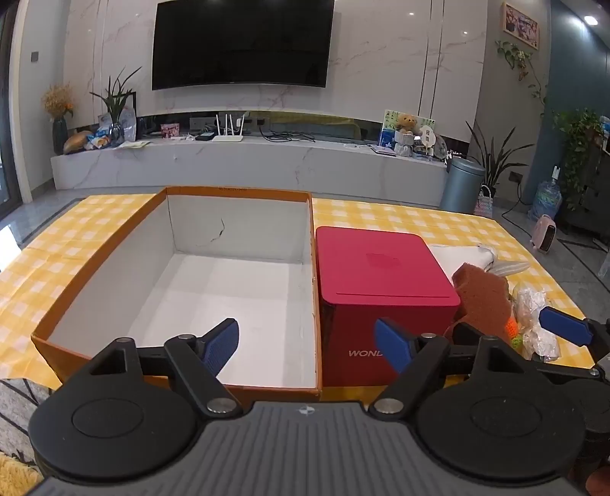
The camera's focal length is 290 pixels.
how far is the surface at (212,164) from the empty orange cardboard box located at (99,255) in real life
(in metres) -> 1.66 metres
